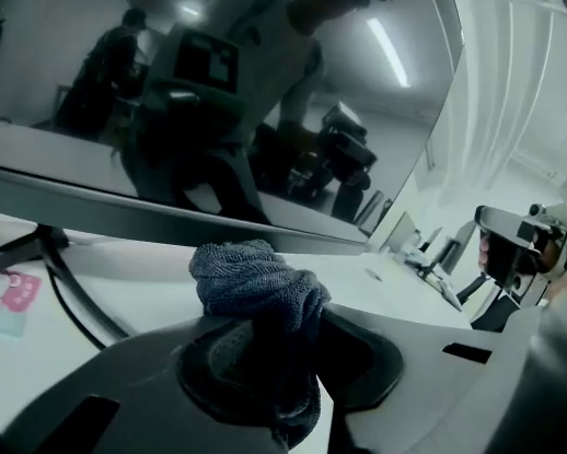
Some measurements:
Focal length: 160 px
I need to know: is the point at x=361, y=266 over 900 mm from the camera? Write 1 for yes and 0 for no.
0
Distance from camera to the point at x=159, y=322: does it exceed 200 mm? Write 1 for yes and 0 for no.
0
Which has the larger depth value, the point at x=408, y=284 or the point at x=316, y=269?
Of the point at x=408, y=284 and the point at x=316, y=269, the more remote from the camera is the point at x=408, y=284.
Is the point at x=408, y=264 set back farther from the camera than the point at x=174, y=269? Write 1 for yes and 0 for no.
1
